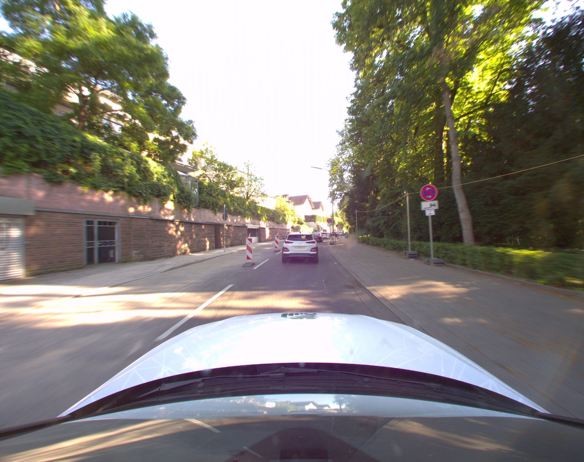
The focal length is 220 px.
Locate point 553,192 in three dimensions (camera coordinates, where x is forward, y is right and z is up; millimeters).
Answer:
(7167, 8452, 1189)

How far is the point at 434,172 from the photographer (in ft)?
47.4

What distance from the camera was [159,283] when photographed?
286 inches

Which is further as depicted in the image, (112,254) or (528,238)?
(112,254)

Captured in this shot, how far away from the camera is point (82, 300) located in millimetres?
5514

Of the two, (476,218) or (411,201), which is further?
(411,201)

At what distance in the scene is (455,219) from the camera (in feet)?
33.6

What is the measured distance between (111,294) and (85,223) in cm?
554

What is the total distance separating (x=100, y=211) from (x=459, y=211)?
50.8 ft

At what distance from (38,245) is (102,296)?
4.72 metres

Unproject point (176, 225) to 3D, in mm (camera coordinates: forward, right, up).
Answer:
(14195, -7756, 279)

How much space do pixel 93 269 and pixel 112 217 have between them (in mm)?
2495

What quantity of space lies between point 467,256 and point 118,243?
1480cm

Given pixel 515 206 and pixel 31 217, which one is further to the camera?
pixel 515 206

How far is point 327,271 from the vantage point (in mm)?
8654

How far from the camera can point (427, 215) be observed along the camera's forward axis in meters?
11.3

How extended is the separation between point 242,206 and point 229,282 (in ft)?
75.2

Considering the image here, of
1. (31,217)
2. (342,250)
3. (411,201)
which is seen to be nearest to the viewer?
(31,217)

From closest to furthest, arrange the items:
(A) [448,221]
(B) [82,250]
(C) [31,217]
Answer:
1. (C) [31,217]
2. (B) [82,250]
3. (A) [448,221]

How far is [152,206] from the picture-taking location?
13.0 meters

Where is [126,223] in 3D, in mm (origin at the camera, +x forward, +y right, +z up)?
(11174, -8682, 309)

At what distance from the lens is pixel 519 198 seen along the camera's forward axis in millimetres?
8746

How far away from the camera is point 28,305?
5078 millimetres
